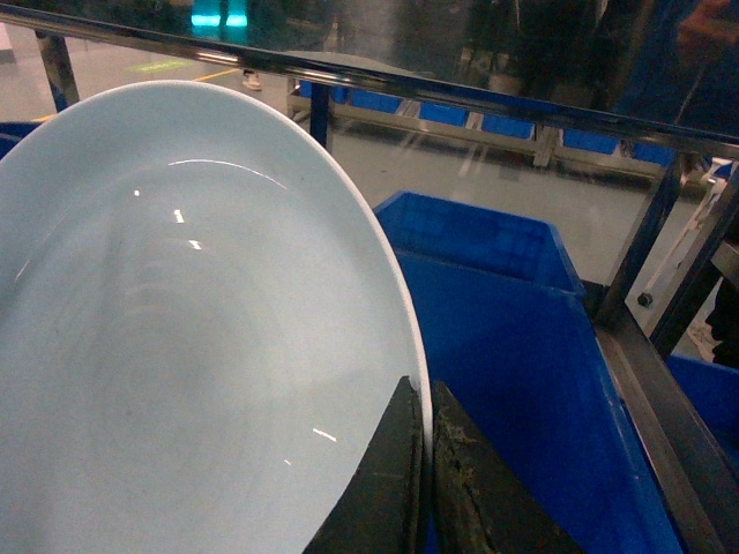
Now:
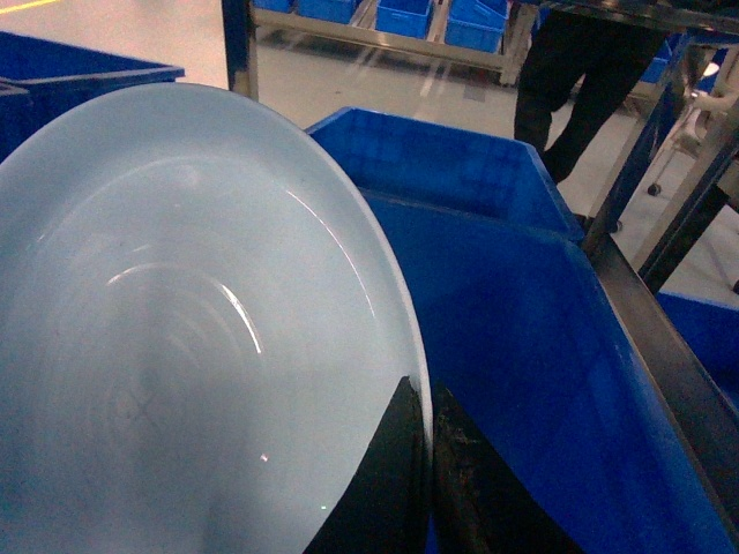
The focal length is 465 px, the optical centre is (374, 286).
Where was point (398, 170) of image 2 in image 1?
[440, 242]
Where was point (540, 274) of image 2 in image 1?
[550, 320]
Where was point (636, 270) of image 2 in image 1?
[648, 332]
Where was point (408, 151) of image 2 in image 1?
[449, 227]
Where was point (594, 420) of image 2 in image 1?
[578, 412]
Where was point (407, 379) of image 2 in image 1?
on the gripper
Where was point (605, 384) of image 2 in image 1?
[586, 387]
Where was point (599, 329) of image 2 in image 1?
[584, 352]
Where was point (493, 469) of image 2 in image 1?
on the gripper
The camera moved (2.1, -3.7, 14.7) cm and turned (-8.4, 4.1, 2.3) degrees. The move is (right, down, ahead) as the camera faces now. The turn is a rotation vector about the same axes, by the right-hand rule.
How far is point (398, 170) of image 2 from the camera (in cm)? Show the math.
Match in image 1: (440, 242)
Lens distortion: small
Without the rotation = (440, 242) rotated by (8.4, -4.1, -2.3) degrees = (404, 170)
Parallax in x = 404 - 398 = 6 px, too small to triangulate
Estimated depth ≈ 83.1 cm
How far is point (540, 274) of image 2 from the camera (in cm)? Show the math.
Match in image 1: (550, 320)
Lens distortion: small
Without the rotation = (550, 320) rotated by (8.4, -4.1, -2.3) degrees = (513, 245)
Parallax in y = 245 - 274 = -29 px
Pixels from centre = 245 - 286 = -41 px
Depth = (focal length * move down - pixels from centre * move ahead) / parallax = (465 * (-3.7) - (-41) * 14.7) / (-29) = (-1720.5 - (-602.7)) / (-29) = -1117.8 / (-29) = 38.5 cm
